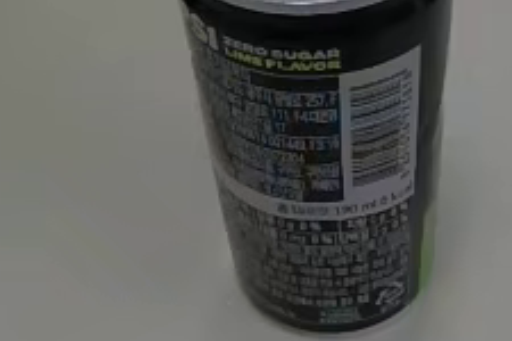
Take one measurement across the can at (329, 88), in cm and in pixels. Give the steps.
Physical size: about 4.8 cm
Edge pixels: (199, 88), (442, 88)
Apparent size = 442 - 199 = 243 px
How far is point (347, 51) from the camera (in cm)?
15.4
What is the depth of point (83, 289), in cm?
24.0
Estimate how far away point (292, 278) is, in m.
0.208
